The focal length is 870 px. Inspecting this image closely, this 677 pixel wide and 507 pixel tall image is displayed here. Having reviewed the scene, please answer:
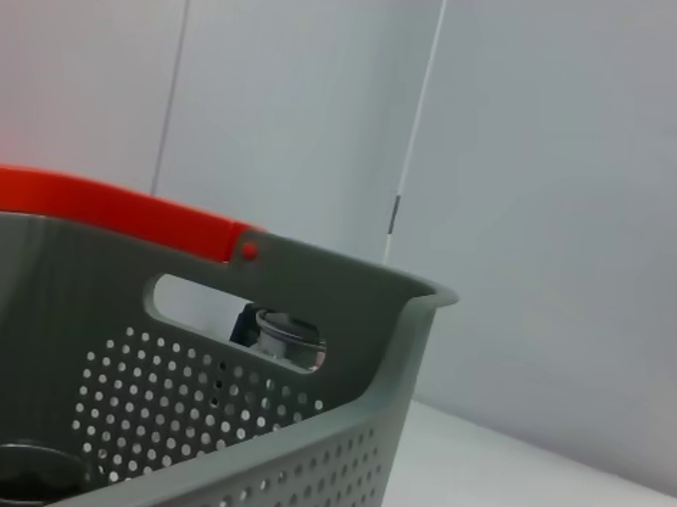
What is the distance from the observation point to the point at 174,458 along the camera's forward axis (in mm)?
462

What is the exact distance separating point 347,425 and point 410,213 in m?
0.658

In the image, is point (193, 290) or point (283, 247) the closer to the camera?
point (283, 247)

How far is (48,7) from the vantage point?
18.50 inches

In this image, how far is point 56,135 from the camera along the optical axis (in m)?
0.498

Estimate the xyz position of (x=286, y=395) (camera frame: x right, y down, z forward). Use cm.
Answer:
(-2.6, 7.1, 43.6)

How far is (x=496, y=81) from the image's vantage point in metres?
0.893

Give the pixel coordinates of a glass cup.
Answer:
(288, 338)

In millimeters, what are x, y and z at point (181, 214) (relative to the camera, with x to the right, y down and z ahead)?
(-83, -21, 465)

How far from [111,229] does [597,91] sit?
0.552 metres

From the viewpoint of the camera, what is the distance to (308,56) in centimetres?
71.6

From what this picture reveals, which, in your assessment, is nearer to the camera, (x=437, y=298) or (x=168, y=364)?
(x=437, y=298)

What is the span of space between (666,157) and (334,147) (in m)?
0.315

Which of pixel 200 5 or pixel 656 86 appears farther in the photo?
pixel 656 86

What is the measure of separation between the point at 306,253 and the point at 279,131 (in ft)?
0.974

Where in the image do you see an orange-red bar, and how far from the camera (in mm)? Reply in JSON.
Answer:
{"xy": [52, 201], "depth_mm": 477}

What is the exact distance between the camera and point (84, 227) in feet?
1.576

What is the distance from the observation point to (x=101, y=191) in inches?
18.92

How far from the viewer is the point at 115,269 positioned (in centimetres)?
47.7
